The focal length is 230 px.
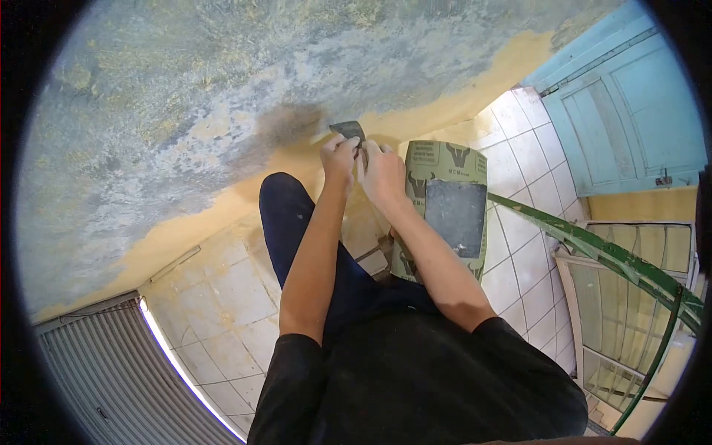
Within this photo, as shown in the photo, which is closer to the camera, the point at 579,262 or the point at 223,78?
the point at 223,78

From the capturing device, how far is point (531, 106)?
3.690 ft

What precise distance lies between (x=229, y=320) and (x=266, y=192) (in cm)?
94.8

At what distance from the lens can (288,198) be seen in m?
0.401

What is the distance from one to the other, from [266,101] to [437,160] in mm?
308

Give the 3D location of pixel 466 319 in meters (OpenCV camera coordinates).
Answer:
(0.172, 0.164, 0.337)

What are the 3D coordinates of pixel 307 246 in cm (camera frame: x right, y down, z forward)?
(-9.4, 3.8, 36.5)

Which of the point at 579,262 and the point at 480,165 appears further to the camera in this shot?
the point at 579,262

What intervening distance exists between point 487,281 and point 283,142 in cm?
118.7

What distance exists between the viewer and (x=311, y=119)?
43.3 cm

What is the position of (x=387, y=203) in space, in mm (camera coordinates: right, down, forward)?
(37, -32, 381)

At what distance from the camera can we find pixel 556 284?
1.131 meters

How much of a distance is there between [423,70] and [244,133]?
386 mm

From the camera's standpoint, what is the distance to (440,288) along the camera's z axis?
36.5 centimetres

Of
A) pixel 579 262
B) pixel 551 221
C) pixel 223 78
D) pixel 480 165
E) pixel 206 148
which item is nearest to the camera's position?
pixel 223 78

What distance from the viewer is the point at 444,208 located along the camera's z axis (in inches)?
15.61

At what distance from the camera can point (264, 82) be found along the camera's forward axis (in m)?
0.251

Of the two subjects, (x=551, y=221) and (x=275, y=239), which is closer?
(x=275, y=239)

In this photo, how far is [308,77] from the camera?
0.293 m

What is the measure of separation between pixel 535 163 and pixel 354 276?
4.458 ft

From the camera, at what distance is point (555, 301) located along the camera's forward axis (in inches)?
44.72

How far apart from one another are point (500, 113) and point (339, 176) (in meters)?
1.254

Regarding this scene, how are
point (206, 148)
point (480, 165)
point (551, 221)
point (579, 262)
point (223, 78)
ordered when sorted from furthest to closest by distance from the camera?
1. point (579, 262)
2. point (551, 221)
3. point (480, 165)
4. point (206, 148)
5. point (223, 78)
